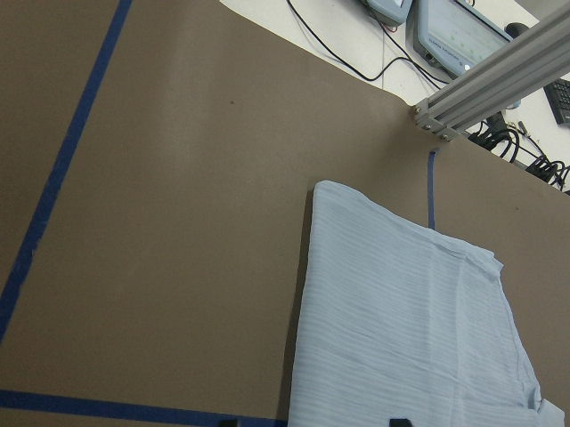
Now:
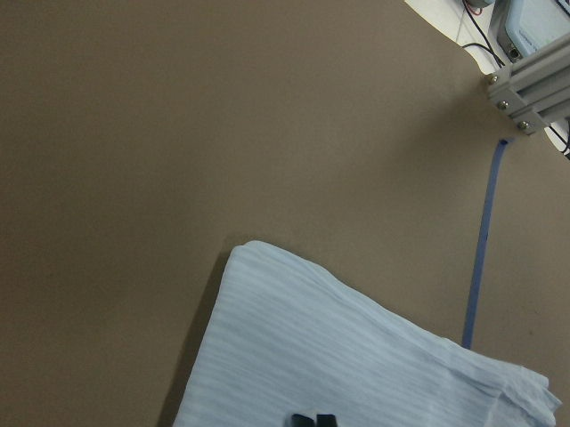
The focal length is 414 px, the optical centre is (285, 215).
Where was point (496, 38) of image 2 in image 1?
[413, 47]
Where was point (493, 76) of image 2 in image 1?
[417, 107]
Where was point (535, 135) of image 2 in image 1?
[453, 140]
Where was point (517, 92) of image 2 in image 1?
[435, 118]
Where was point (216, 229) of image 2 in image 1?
[275, 273]
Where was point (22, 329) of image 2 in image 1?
[199, 359]
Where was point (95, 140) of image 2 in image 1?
[198, 240]
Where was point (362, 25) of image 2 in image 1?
[322, 101]
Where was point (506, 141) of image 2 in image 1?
[434, 152]
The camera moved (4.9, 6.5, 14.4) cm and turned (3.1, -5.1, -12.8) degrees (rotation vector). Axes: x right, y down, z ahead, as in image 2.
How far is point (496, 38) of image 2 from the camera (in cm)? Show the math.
In image 1: (413, 47)
Lens distortion: small
Corrected for the turn = (413, 47) rotated by (-3.1, 5.1, 12.8) degrees = (484, 104)
Shift in y = 104 − 38 = 66 px
Pixels from centre = 104 − 215 = -111 px
Depth = (focal length × move down − pixels from centre × move ahead) ÷ shift = (414 × 6.5 − (-111) × 14.4) ÷ 66 = (2691 − (-1598.4)) ÷ 66 = 4289.4 ÷ 66 = 65.0 cm
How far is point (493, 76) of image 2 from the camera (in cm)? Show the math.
In image 1: (417, 107)
Lens distortion: small
Corrected for the turn = (417, 107) rotated by (-3.1, 5.1, 12.8) degrees = (476, 164)
Shift in y = 164 − 76 = 88 px
Pixels from centre = 164 − 215 = -51 px
Depth = (focal length × move down − pixels from centre × move ahead) ÷ shift = (414 × 6.5 − (-51) × 14.4) ÷ 88 = (2691 − (-734.4)) ÷ 88 = 3425.4 ÷ 88 = 38.9 cm
